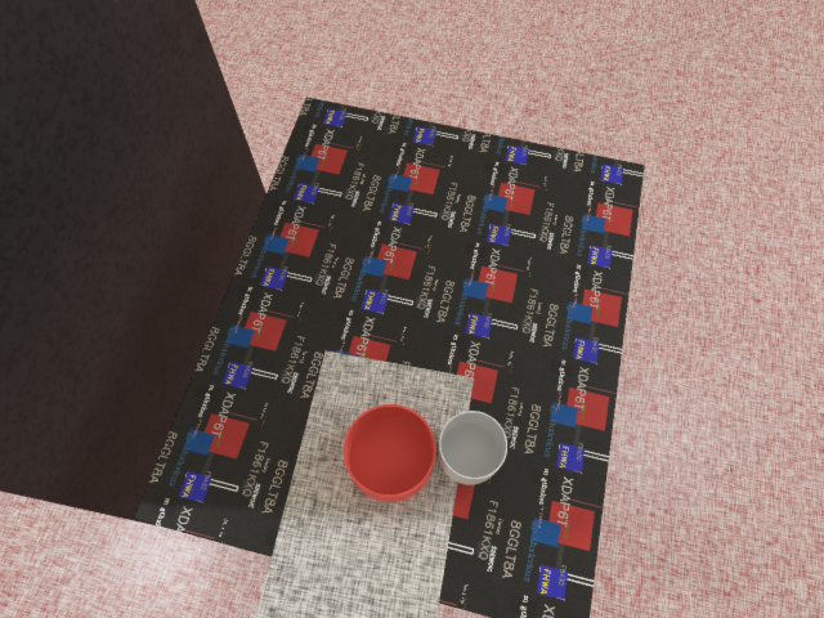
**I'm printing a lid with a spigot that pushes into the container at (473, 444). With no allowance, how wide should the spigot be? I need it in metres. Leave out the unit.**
0.090

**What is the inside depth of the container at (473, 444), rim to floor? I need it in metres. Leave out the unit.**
0.065

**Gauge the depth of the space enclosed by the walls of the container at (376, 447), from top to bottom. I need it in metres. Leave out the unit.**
0.052

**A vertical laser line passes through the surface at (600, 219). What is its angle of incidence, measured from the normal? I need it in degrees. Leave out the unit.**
0

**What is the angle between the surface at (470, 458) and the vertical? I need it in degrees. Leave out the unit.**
90

